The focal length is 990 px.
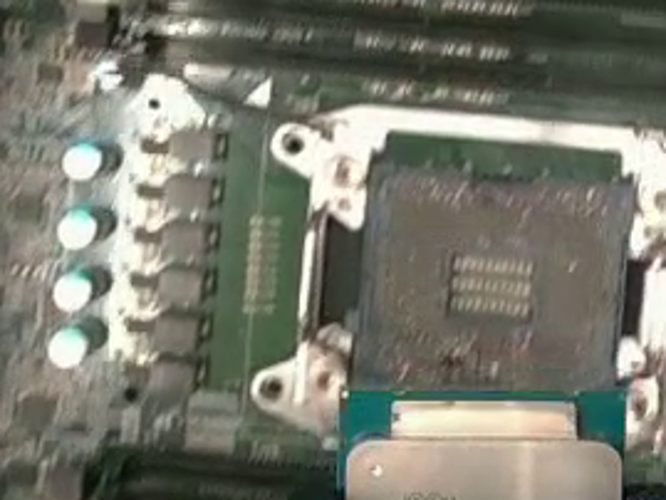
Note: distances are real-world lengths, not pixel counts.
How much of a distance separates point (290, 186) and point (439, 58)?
4.4cm

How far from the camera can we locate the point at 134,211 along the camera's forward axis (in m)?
0.227

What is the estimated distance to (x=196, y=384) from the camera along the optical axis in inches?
8.97

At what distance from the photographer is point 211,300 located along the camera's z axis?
22.8 cm

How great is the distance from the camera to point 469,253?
0.718 feet

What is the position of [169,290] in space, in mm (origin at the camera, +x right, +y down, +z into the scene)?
(-36, 9, 222)

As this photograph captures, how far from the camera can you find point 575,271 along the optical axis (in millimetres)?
217

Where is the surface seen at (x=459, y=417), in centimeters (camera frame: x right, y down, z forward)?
(2.0, 2.6, 15.7)

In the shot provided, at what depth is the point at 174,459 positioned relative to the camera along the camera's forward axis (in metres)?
0.231

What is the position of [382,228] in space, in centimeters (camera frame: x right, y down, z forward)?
(1.1, -0.5, 22.0)

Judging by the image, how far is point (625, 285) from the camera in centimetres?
21.5

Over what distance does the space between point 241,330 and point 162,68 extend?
62 mm

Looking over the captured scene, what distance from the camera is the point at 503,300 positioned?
8.64 inches

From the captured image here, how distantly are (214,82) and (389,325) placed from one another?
0.067m

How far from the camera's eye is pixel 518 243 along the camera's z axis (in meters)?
0.217

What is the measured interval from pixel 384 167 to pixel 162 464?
3.29 inches

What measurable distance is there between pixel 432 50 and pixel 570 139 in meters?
0.037

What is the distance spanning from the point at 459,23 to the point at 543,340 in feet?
0.240
